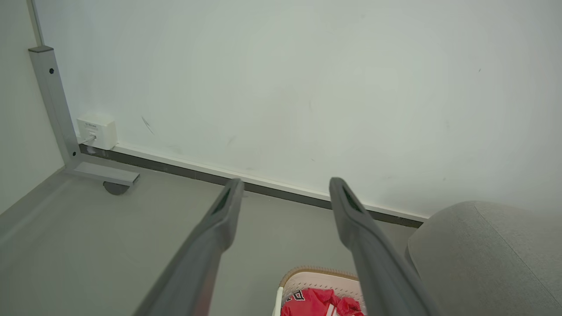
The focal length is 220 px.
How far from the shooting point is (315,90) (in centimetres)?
60.2

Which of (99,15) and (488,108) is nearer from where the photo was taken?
(99,15)

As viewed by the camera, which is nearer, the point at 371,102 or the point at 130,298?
the point at 130,298

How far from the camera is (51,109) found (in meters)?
0.475

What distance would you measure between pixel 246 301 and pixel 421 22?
798mm

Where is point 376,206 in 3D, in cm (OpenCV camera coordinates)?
(37.6, 15.4, 84.5)

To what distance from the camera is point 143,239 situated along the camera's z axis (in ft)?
1.840

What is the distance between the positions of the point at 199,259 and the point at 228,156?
0.686 m

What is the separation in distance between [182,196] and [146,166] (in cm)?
18.8

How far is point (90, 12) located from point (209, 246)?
748 millimetres

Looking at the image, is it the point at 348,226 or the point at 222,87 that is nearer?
the point at 348,226

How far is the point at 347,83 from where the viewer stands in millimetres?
588

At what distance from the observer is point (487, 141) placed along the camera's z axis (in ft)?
2.196

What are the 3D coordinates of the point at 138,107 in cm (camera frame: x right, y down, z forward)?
(-43.6, -18.4, 64.1)

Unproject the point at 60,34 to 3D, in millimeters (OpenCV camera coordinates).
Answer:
(-588, -355, 526)

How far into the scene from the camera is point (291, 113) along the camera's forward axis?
641 mm

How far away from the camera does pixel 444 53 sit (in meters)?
0.535

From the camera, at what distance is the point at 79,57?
56.1 cm

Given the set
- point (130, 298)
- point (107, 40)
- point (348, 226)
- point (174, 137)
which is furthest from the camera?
point (174, 137)

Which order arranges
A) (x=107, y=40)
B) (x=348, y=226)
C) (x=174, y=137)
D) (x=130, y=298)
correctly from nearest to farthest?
(x=348, y=226) < (x=130, y=298) < (x=107, y=40) < (x=174, y=137)

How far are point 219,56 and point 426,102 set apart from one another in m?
0.595

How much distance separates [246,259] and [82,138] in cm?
64.1

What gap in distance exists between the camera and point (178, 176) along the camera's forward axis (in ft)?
2.547
